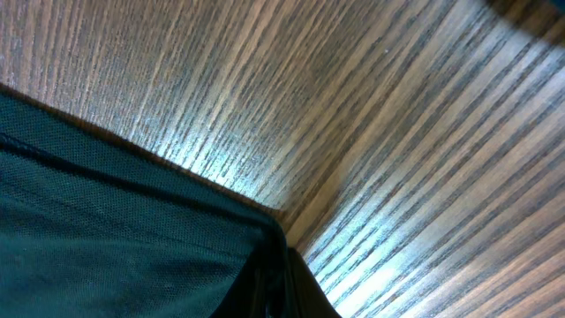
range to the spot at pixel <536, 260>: 8.2 cm
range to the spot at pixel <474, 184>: 7.5 cm
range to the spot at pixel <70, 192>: 9.7 cm
